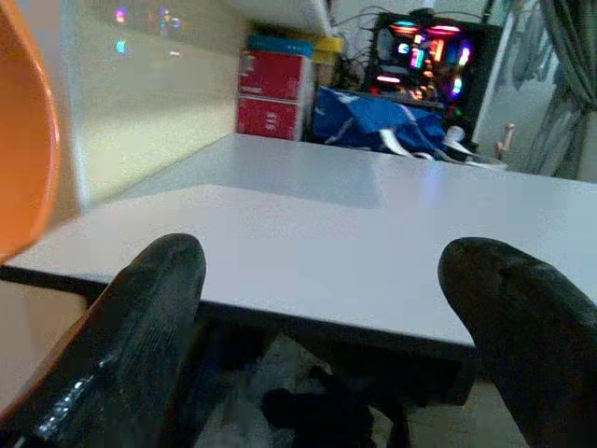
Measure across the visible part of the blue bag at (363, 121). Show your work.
Real span ≈ 37.6 cm
Edge pixels: (314, 114), (445, 134)
Span in pixels = sqrt((445 - 314)^2 + (134 - 114)^2) = 133 px
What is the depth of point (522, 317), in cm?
7.2
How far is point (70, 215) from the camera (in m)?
0.386
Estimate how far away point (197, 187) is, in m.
0.503
